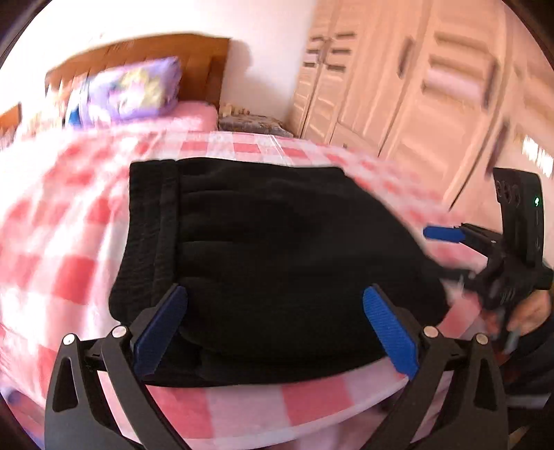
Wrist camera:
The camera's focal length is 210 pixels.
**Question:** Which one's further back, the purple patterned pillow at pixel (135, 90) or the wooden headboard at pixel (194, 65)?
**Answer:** wooden headboard

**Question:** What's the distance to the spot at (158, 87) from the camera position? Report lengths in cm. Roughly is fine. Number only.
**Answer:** 78

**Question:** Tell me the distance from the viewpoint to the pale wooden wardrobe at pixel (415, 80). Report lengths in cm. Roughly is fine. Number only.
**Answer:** 53

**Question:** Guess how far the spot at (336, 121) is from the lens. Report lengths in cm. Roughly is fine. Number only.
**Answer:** 105

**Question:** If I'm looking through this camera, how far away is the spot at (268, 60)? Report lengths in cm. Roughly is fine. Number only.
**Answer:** 132

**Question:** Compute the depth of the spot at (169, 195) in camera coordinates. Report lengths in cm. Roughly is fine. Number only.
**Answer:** 16

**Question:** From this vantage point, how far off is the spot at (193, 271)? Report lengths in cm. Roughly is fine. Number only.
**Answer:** 11

